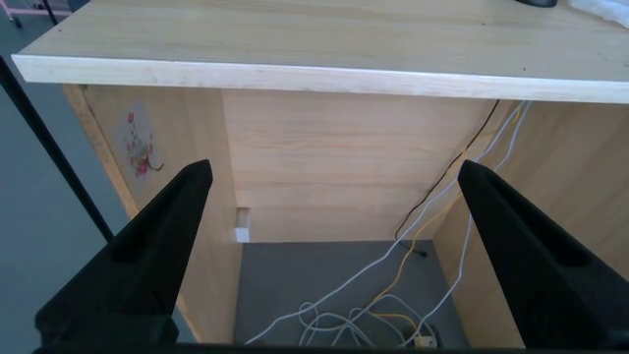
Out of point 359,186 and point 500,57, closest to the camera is point 500,57.
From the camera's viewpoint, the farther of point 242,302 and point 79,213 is point 79,213.
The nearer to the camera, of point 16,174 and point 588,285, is point 588,285.
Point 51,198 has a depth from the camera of 132.2 centimetres.
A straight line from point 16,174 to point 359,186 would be 143.5 centimetres long.
